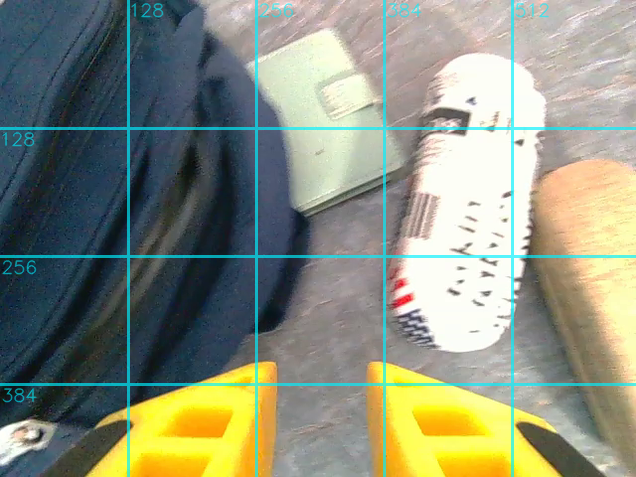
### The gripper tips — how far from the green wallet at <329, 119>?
~0.164 metres.

